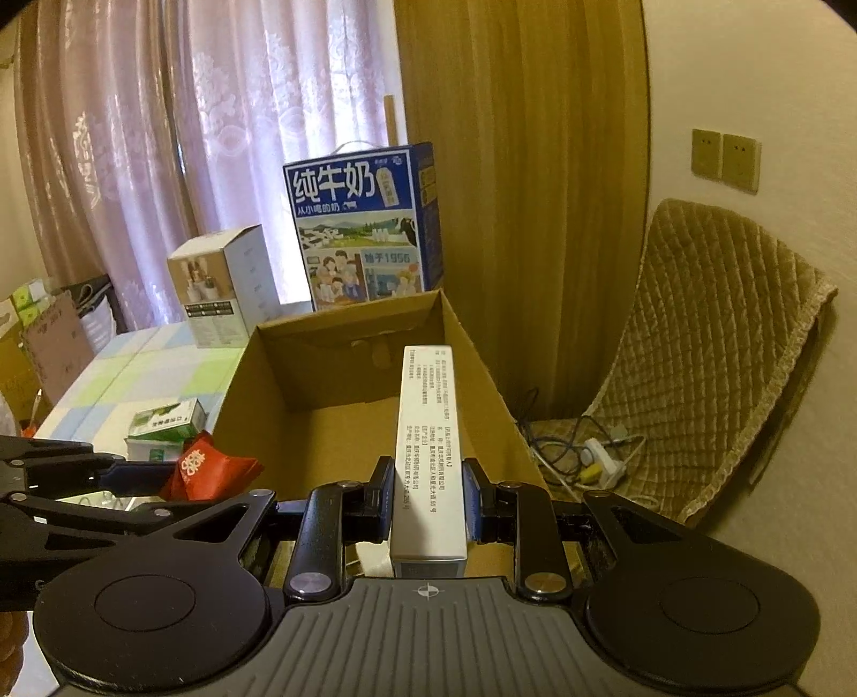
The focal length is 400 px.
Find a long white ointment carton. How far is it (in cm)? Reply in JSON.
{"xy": [429, 456], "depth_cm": 13.1}
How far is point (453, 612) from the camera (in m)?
0.05
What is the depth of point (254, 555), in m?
0.07
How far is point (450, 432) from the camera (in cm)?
14.0
